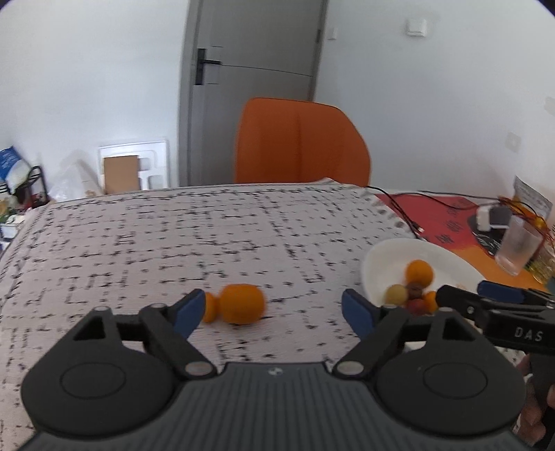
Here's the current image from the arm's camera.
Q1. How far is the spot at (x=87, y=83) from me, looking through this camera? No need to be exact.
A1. 104 centimeters

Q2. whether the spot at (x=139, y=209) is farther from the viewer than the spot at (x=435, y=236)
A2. No

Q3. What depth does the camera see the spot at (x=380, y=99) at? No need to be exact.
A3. 105 centimeters

